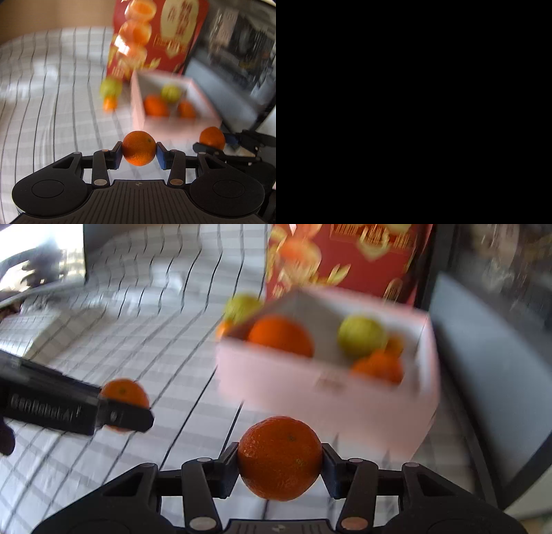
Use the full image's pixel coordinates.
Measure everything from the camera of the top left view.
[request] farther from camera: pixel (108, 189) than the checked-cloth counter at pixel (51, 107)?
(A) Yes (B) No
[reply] B
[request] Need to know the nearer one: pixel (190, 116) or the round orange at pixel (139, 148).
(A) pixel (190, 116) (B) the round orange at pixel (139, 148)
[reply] B
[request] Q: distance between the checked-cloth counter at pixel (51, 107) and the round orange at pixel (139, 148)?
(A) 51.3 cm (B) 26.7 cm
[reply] B
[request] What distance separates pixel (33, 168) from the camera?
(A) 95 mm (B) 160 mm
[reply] B
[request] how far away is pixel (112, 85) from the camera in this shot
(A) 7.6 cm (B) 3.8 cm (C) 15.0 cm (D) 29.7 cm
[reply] D
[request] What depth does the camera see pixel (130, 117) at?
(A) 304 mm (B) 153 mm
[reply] A
